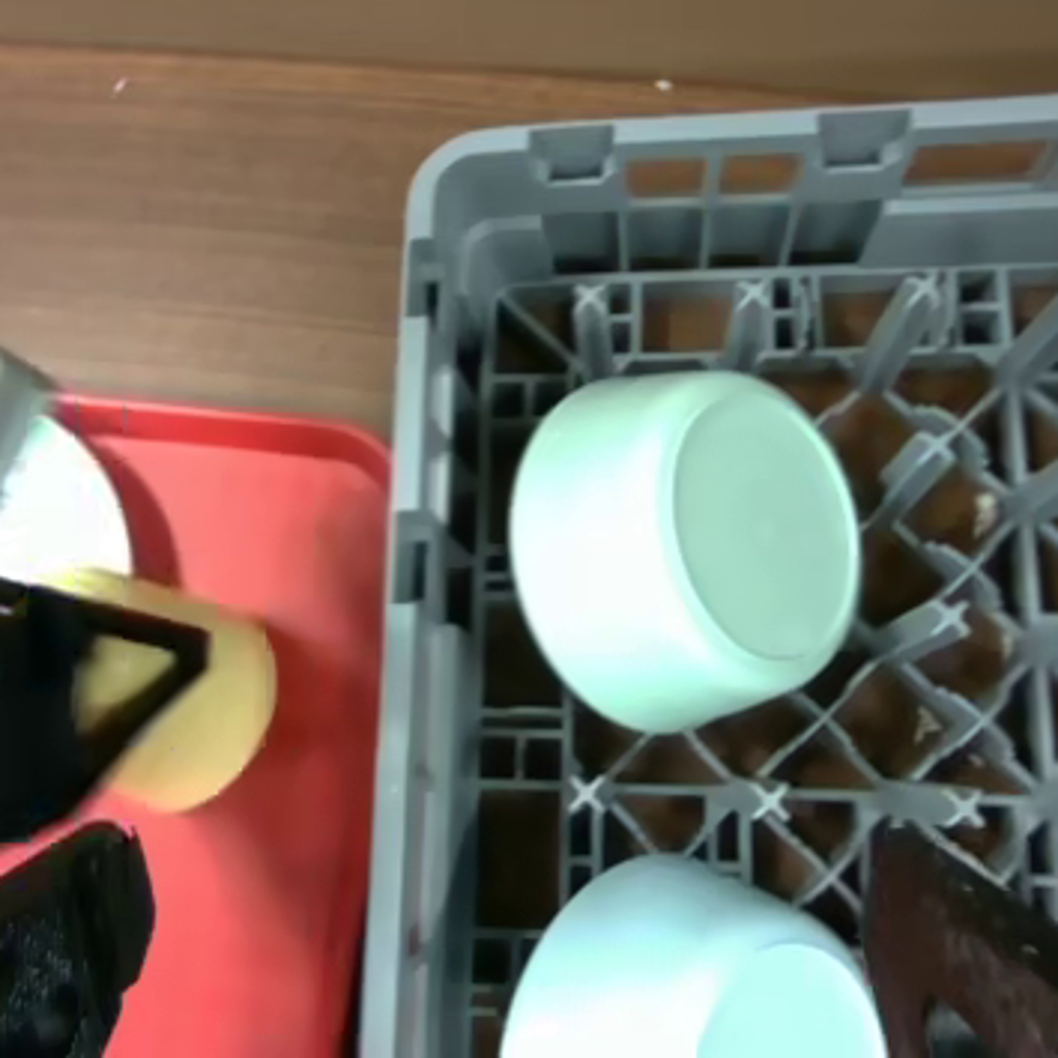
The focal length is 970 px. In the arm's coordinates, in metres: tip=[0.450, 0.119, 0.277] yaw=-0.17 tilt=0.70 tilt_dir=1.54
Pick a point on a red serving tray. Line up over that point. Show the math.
Red serving tray: at (249, 488)
Spot straight below the gripper: (582, 806)
Offset right in the picture ~ -0.142 m
Offset up in the picture ~ 0.130 m
Picture right, in the arm's axes = (cos(yaw), sin(yaw)) = (cos(-0.17), sin(-0.17)) = (0.986, -0.169)
Picture up, in the arm's axes = (-sin(yaw), cos(yaw)) = (0.169, 0.986)
Move = offset right * picture right + offset up * picture up = -0.142 * (0.986, -0.169) + 0.130 * (0.169, 0.986) = (-0.118, 0.152) m
New position = tip + move = (0.450, 0.119) + (-0.118, 0.152) = (0.332, 0.271) m
Length of the move = sqrt((-0.118)**2 + 0.152**2) = 0.192 m
Lined up before moving (within 0.02 m)? 0.192 >= 0.02, so no
